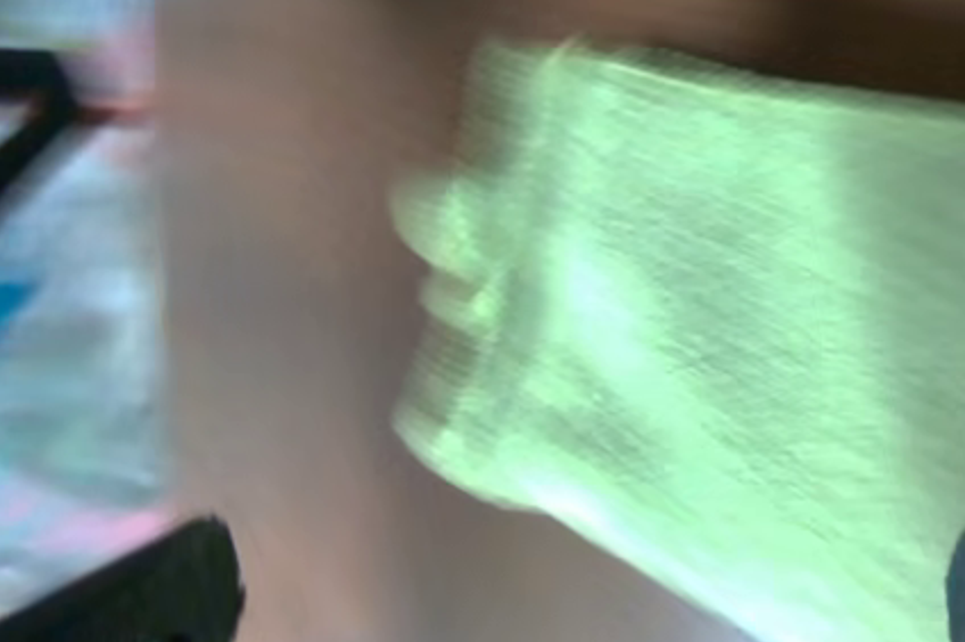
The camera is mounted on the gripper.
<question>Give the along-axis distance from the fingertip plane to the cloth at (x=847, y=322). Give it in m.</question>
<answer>0.069</answer>
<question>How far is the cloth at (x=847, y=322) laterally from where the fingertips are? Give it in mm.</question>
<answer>right 55</answer>
